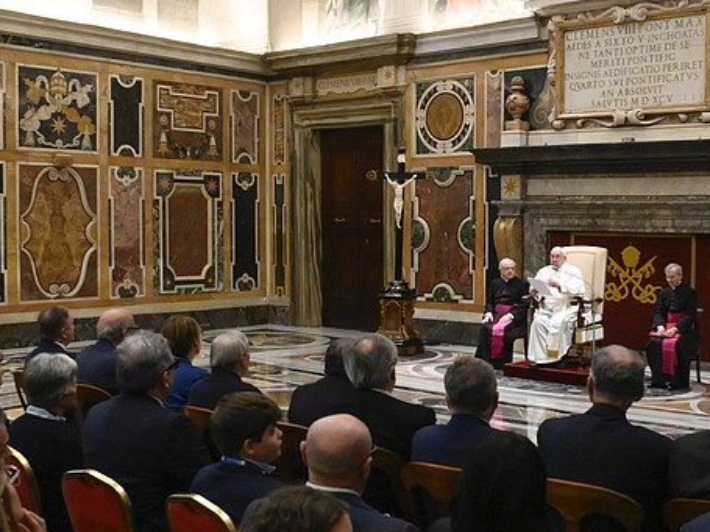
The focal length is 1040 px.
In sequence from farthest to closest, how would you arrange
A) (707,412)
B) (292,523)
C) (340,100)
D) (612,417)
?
(340,100)
(707,412)
(612,417)
(292,523)

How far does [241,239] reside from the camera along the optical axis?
47.2ft

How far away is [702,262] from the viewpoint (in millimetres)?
10732

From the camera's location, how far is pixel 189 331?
18.0 feet

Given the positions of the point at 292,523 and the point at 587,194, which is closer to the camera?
the point at 292,523

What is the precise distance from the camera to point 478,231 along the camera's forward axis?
1244 cm

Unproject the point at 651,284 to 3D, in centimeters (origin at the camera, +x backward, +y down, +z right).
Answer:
(-1103, 20, 318)

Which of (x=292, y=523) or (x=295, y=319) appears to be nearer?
(x=292, y=523)

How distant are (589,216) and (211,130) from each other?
5.35 m

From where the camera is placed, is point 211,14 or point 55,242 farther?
point 211,14

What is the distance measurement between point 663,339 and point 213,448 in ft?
18.5

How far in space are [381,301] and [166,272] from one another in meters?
2.91

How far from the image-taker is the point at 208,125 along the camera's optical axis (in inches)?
548

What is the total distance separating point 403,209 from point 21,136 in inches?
181

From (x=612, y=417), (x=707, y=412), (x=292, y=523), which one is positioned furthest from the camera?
(x=707, y=412)

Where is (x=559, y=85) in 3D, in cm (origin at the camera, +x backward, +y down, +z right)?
(-1149, -201, 227)

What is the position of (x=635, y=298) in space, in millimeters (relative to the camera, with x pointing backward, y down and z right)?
(-11173, 356, 3049)

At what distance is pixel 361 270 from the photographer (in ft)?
46.4

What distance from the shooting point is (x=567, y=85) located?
37.6 feet

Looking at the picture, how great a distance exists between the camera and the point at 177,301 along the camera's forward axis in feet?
44.6

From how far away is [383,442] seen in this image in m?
4.00

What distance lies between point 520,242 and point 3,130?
6.01 meters

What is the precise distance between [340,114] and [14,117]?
4122 mm
